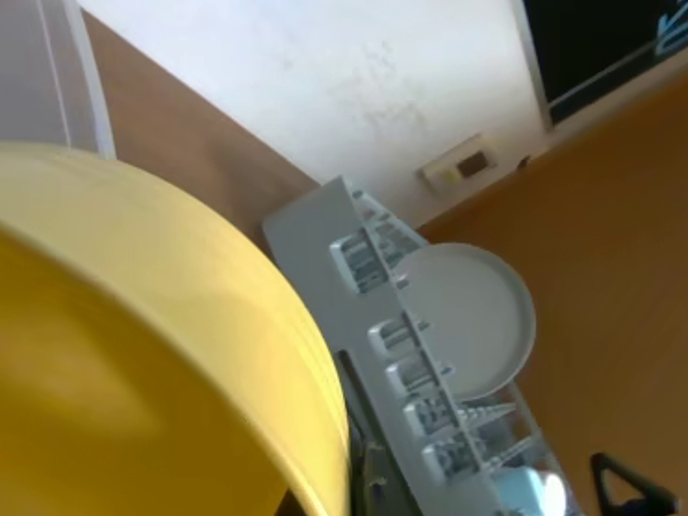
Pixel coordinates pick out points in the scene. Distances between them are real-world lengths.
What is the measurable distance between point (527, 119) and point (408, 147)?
9.40 inches

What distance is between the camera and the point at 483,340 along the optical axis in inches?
27.83

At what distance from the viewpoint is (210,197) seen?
573 millimetres

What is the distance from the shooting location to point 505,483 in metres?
0.637

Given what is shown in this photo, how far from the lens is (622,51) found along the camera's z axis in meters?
0.966

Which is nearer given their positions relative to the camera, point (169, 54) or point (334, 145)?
point (169, 54)

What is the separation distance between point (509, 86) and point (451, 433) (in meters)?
0.602

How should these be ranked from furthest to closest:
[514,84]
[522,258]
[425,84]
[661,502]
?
[522,258] → [514,84] → [425,84] → [661,502]

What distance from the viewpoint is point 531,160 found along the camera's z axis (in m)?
1.201

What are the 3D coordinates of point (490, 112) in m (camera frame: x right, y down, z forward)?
(0.241, -0.239, 0.984)

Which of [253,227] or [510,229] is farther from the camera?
[510,229]

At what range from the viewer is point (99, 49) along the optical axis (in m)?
0.528

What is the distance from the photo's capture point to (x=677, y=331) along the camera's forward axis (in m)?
1.012

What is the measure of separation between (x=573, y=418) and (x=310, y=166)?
0.630 m

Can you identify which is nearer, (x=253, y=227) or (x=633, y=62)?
(x=253, y=227)

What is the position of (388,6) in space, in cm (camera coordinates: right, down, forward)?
(5.2, -29.0, 69.3)

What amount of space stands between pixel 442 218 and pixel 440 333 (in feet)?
1.892

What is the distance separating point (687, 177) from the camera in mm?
1076

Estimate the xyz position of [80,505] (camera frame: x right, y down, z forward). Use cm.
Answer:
(-6.6, 6.2, 15.0)

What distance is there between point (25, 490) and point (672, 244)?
112.6 centimetres

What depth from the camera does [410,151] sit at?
3.255 feet

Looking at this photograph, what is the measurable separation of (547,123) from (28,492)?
1.092 meters

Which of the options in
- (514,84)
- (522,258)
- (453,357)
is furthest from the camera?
(522,258)
